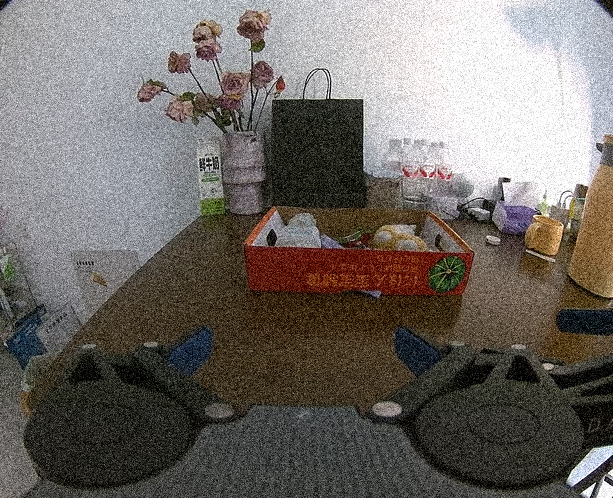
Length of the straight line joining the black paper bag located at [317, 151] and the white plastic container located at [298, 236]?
About 17 inches.

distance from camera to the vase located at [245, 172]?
Maybe 30 inches.

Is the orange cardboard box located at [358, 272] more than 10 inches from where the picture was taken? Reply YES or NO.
YES

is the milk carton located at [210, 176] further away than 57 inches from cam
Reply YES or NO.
NO

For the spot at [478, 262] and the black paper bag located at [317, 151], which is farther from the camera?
Looks like the black paper bag located at [317, 151].

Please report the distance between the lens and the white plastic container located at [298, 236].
16 inches from the camera.

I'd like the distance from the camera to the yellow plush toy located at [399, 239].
19 inches from the camera.

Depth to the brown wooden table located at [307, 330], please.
About 13 inches.

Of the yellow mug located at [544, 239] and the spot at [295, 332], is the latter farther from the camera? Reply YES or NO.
NO

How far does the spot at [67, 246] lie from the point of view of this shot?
Approximately 40 inches.

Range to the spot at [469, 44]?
Close to 26 inches.

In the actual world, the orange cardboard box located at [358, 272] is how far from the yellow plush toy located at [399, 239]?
Somewhere around 5 inches.

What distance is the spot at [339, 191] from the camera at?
Around 31 inches.

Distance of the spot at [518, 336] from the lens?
Estimated at 11 inches.

